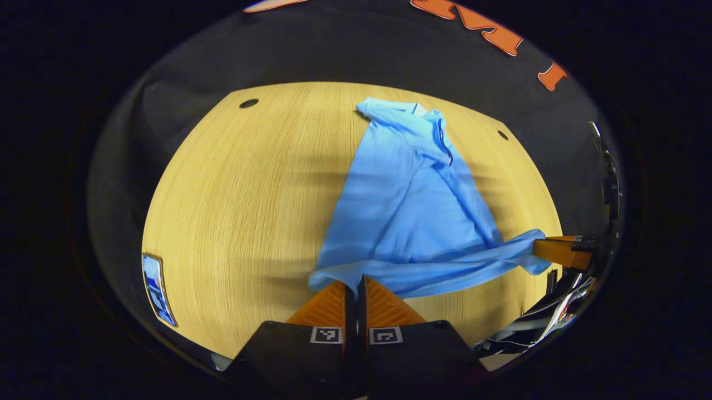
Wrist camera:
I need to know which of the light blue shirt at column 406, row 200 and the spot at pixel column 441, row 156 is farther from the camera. the spot at pixel column 441, row 156
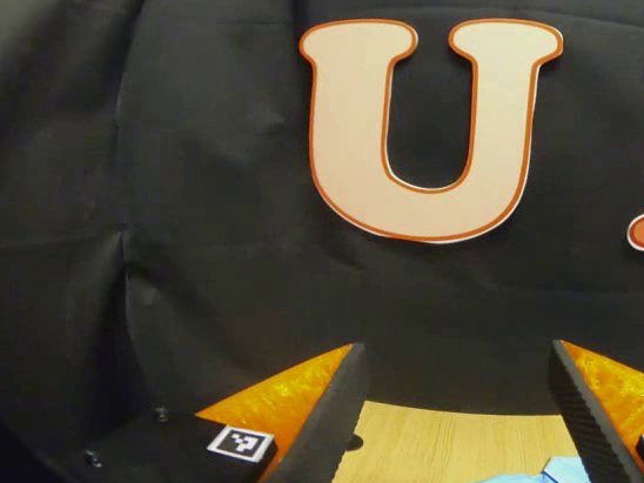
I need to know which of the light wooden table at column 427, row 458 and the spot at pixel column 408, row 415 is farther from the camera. the spot at pixel column 408, row 415
